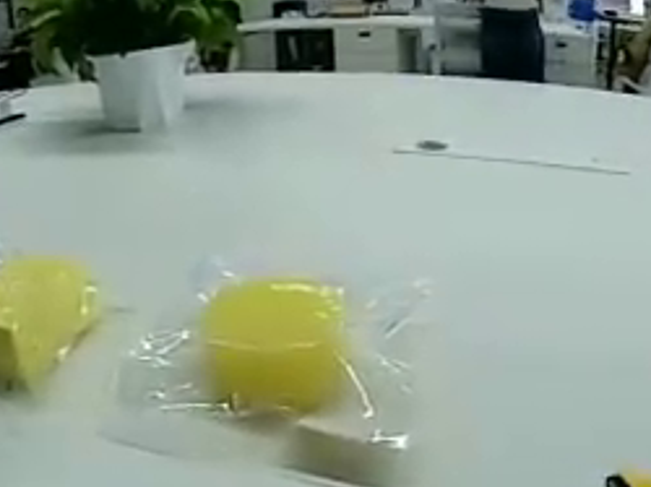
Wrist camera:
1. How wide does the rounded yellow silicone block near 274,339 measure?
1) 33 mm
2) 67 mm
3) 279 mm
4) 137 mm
2
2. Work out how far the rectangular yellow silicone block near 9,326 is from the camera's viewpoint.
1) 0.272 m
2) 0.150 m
1
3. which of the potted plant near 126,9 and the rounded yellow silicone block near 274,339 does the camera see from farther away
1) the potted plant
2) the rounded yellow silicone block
1
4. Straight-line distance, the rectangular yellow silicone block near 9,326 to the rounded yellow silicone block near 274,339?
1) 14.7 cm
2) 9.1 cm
1
